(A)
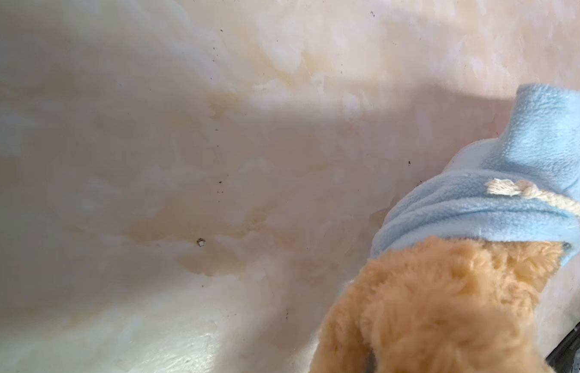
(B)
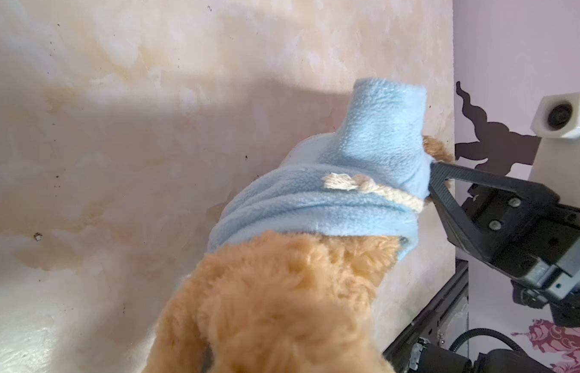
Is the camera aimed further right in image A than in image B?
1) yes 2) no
2) no
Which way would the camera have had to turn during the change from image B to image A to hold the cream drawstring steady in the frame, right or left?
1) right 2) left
1) right
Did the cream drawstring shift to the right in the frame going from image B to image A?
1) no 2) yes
2) yes
